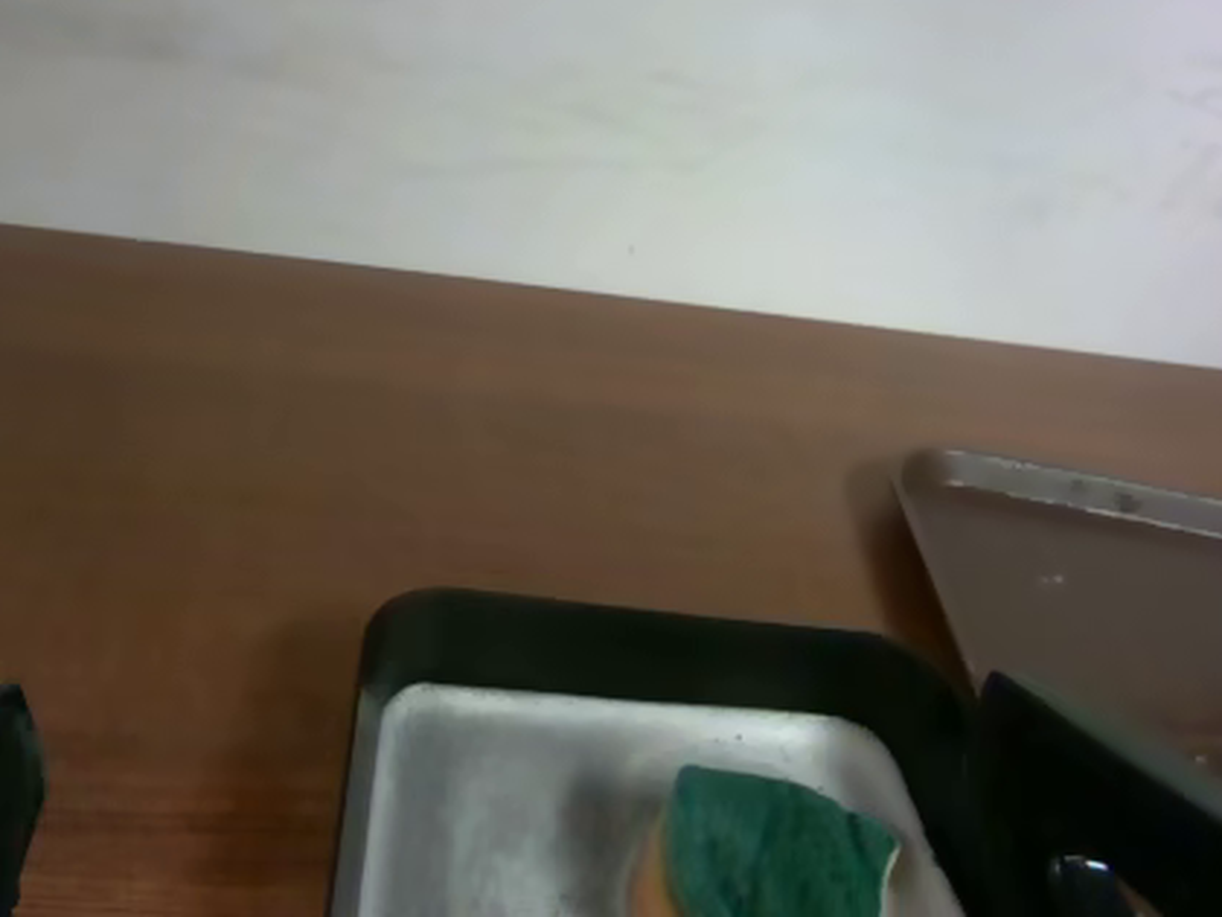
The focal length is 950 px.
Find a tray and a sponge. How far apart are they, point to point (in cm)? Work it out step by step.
Tray: pixel (455, 746), depth ≈ 29.6 cm
Sponge: pixel (778, 845), depth ≈ 24.6 cm
Difference in the image plane ≈ 8.8 cm
Depth difference = 29.6 - 24.6 = 5.0 cm
Distance = √(difference in the image plane² + depth difference²) = √(8.8² + 5.0²) = 10.1 cm
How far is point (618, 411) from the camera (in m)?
0.503
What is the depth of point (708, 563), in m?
0.403
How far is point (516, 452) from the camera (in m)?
0.452
